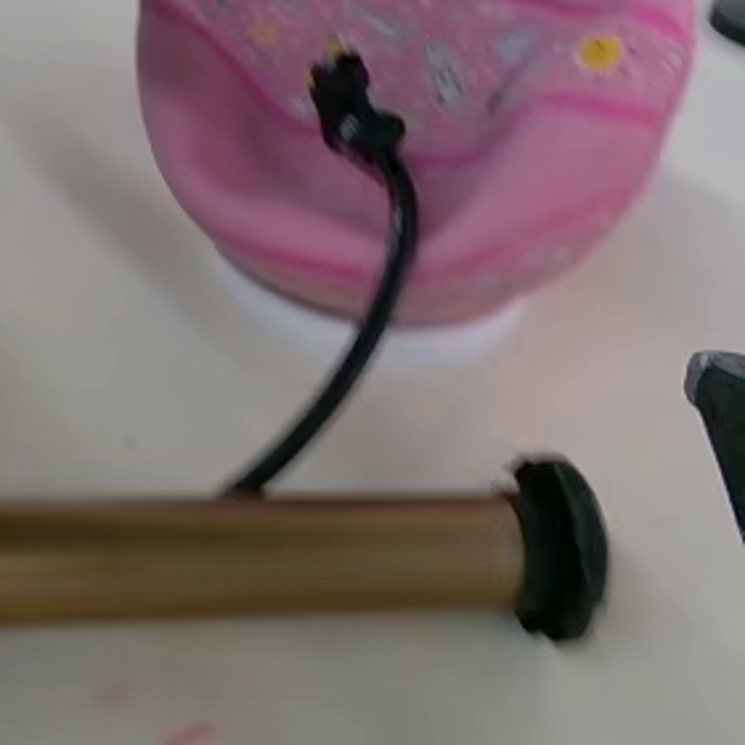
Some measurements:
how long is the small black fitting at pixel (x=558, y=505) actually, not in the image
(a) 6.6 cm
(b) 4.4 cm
b
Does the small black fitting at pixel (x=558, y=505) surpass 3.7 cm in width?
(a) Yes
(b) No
b
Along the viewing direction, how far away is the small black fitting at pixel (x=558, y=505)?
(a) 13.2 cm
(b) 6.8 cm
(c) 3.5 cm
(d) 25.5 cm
d
